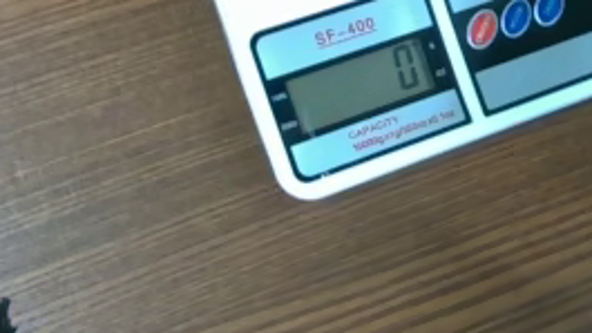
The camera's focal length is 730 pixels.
Euclidean distance the display at (363, 83) to the scale at (432, 25) (cm) = 3.4
object length the display at (363, 83) (cm) = 5.0
the display at (363, 83) grasp width (cm) = 2.0
